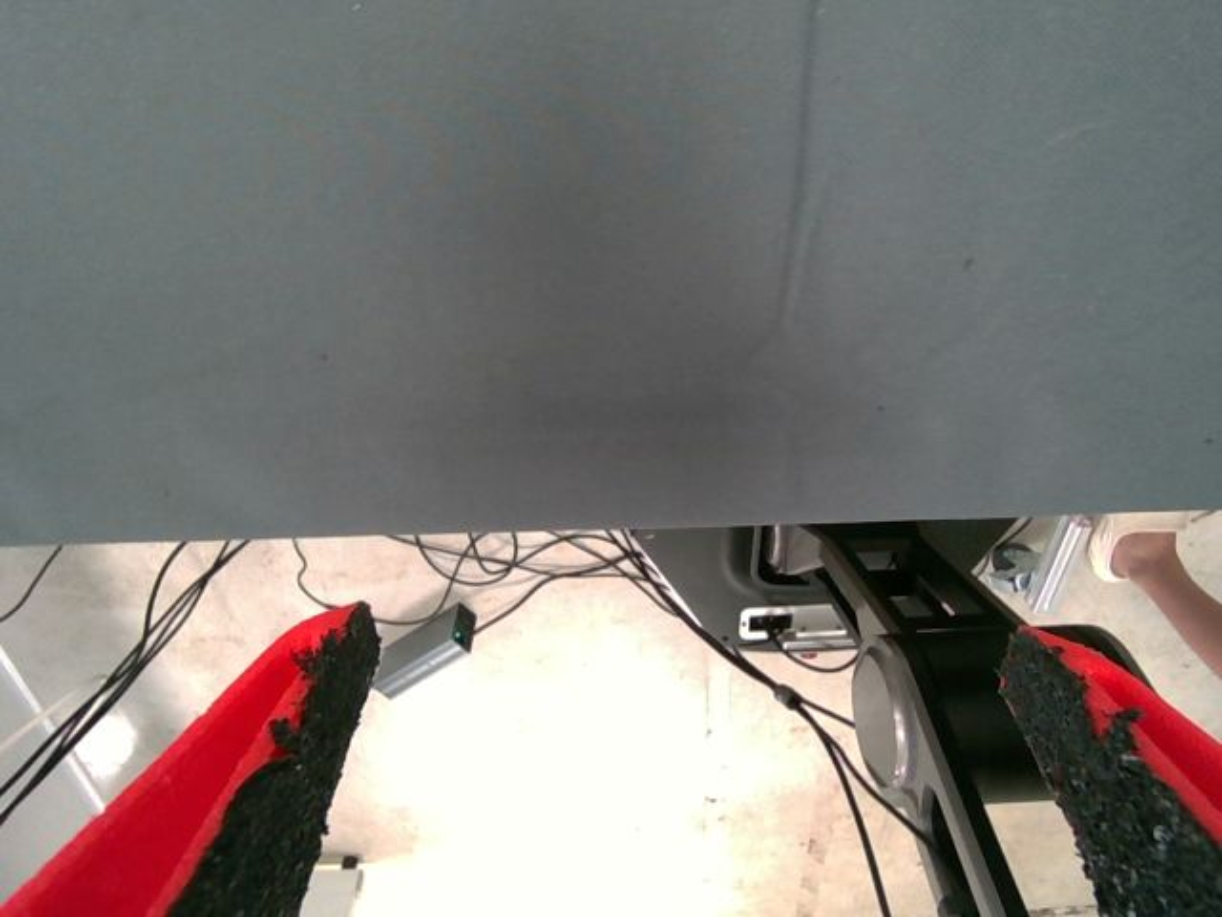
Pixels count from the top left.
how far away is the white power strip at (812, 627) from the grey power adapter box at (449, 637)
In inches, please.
I'd say 26.1 inches.

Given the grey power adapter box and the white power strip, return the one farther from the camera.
That's the grey power adapter box.

